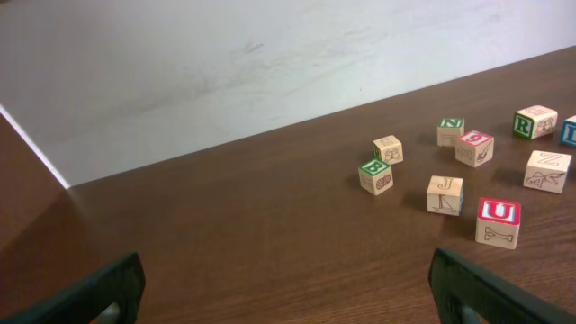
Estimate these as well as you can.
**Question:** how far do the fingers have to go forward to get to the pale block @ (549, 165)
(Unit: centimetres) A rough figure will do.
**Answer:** ~19 centimeters.

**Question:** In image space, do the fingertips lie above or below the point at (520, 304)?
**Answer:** Above.

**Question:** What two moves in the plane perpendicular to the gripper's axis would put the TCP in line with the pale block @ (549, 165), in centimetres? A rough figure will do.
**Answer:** 26 centimeters right / 6 centimeters down.

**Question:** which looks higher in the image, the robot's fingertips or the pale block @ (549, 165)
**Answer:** The pale block @ (549, 165).

